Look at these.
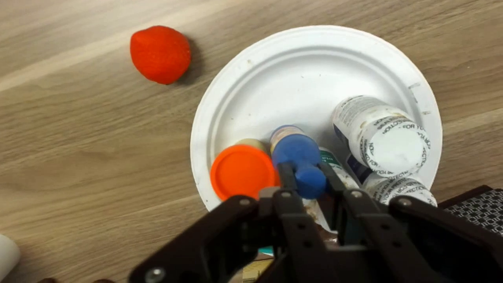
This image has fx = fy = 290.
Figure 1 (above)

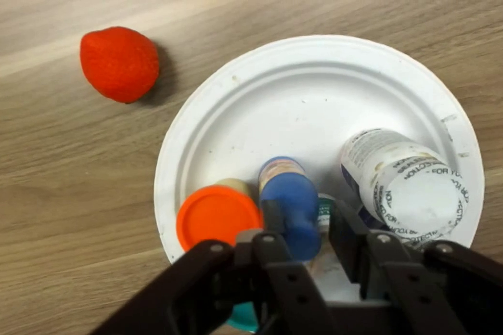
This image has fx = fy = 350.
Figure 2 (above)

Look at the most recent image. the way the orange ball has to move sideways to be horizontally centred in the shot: right.
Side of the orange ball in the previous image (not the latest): left.
